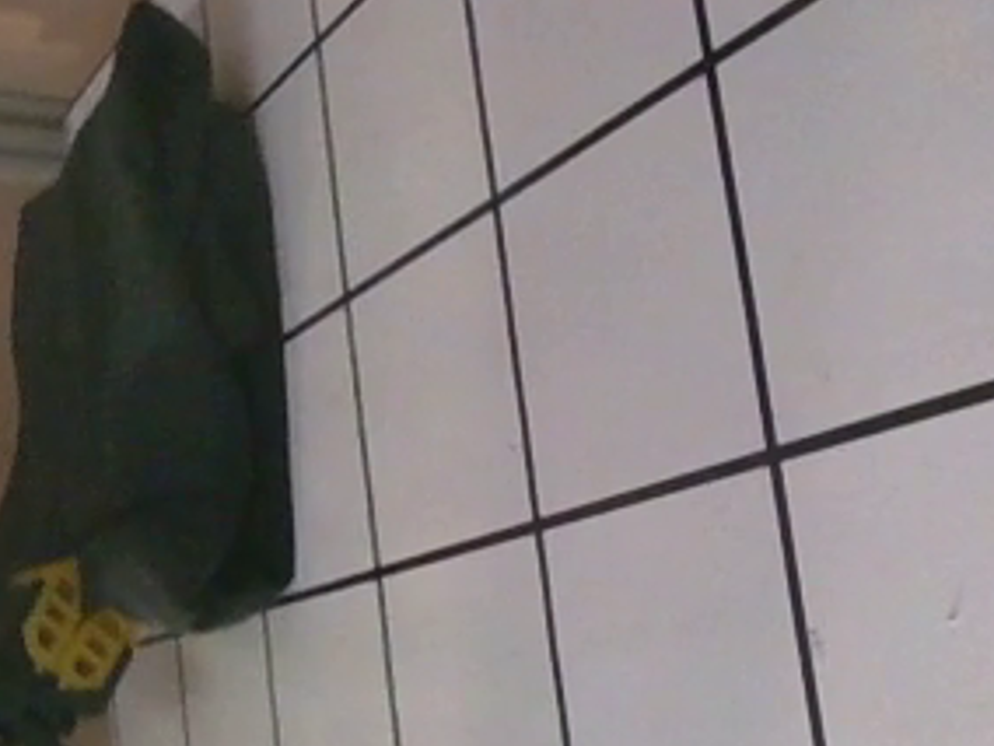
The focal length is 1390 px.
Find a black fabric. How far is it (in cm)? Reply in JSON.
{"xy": [152, 418], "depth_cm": 53.4}
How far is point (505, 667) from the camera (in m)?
0.421
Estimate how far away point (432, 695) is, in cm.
45.6
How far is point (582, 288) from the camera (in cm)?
38.7
